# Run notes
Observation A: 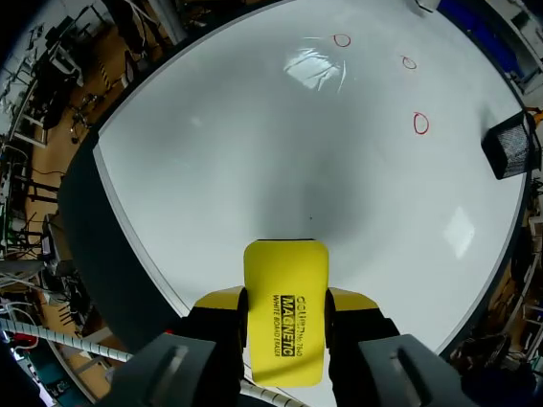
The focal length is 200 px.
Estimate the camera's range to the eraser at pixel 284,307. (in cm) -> Somewhere near 9.6cm.
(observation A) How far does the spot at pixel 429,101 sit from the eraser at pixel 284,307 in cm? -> My estimate is 29.8cm.
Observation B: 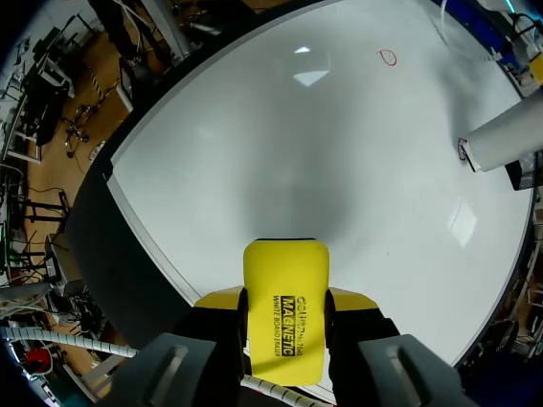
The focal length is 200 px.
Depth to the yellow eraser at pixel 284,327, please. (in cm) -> 9.2cm, roughly.
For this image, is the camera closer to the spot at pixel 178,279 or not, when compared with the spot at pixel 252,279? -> No
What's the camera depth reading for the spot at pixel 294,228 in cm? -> Maybe 17.8cm.
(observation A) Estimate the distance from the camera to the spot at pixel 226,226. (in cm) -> Close to 18.9cm.
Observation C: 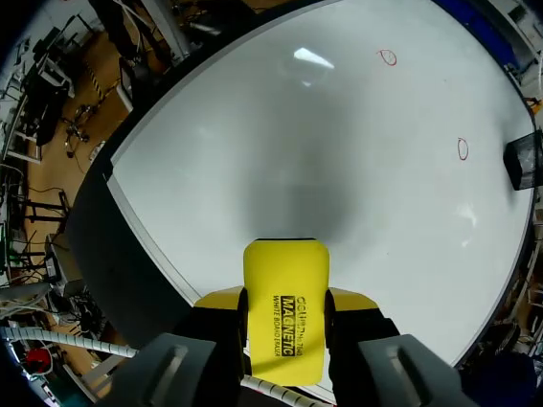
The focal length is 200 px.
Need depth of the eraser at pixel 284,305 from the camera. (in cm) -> It's roughly 9.3cm from the lens.
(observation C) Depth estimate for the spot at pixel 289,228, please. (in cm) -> It's roughly 17.9cm from the lens.
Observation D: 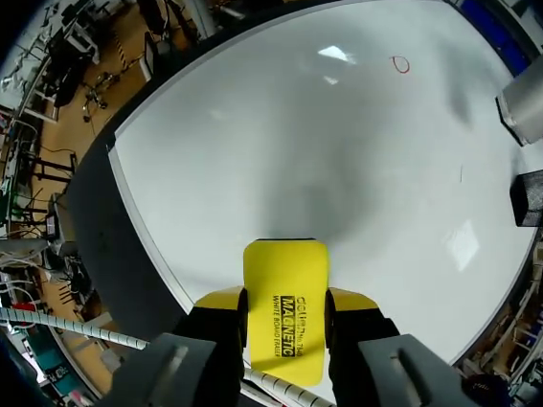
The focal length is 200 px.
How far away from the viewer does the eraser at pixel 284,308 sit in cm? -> The camera is 10.5cm from the eraser at pixel 284,308.
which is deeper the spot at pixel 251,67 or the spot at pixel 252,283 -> The spot at pixel 251,67 lies farther out.
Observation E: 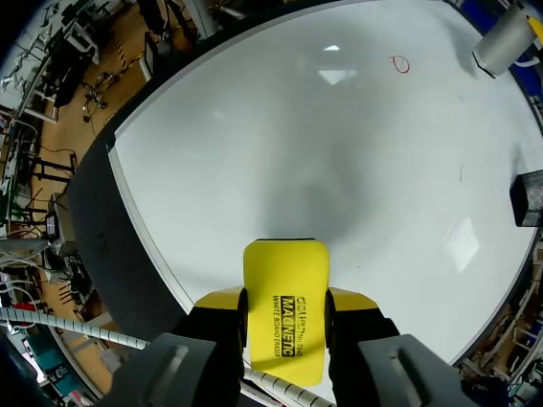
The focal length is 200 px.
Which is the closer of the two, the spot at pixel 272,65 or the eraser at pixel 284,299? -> The eraser at pixel 284,299, I think.
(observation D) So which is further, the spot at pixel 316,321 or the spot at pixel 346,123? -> The spot at pixel 346,123 is the farther one.
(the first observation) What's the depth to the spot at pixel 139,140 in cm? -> The depth is 21.0cm.
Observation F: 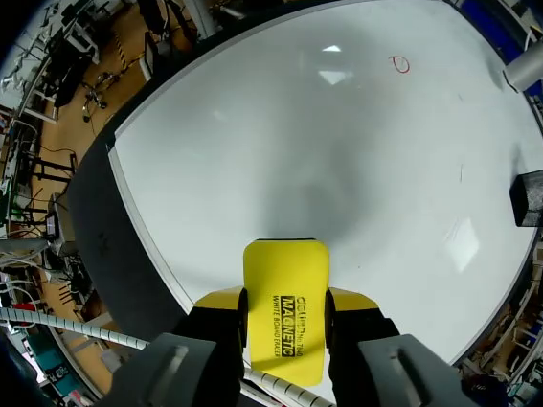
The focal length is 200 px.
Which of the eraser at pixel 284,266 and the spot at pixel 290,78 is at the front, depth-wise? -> The eraser at pixel 284,266, I think.
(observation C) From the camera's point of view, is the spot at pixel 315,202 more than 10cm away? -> Yes
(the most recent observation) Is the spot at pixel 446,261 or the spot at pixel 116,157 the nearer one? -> The spot at pixel 446,261 is closer.
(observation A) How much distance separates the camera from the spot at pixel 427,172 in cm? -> The spot at pixel 427,172 sits about 17.8cm away.
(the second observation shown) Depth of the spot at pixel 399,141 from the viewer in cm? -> About 17.7cm.
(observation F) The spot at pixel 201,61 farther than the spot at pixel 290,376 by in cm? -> Estimated 11.3cm.
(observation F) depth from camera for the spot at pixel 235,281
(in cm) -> Maybe 18.1cm.
